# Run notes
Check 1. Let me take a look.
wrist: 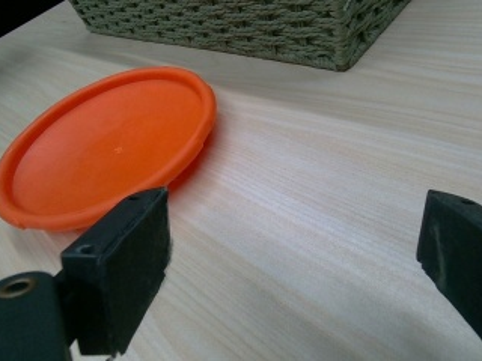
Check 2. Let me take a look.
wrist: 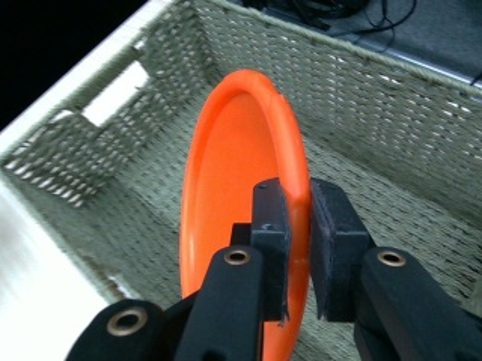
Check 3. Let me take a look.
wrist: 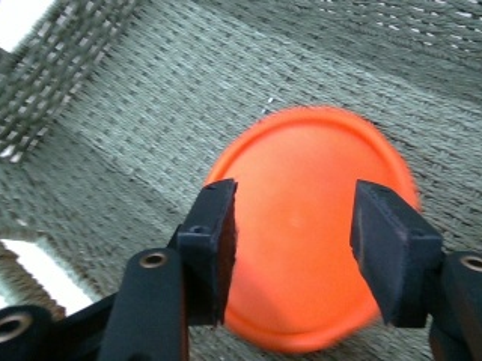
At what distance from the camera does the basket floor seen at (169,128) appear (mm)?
285 mm

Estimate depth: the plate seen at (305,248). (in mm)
201 mm

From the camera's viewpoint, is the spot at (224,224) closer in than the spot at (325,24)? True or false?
True

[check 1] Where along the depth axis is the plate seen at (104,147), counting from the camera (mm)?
238 mm

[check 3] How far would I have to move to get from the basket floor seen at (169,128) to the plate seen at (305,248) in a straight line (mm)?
157 mm

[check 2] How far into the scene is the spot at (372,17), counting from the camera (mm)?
1495 mm

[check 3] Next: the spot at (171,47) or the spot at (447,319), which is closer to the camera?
The spot at (447,319)

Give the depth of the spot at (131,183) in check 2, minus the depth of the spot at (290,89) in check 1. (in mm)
174 mm

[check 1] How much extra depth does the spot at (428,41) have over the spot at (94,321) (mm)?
145 mm

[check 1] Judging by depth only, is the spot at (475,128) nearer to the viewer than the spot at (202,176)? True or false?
True

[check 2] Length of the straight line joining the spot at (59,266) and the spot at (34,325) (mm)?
62 mm

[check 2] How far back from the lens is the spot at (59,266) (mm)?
382 mm

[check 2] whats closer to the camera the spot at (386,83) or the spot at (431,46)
The spot at (386,83)

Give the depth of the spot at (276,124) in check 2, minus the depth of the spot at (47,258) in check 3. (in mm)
-96 mm

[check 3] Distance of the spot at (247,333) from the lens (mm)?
198 mm

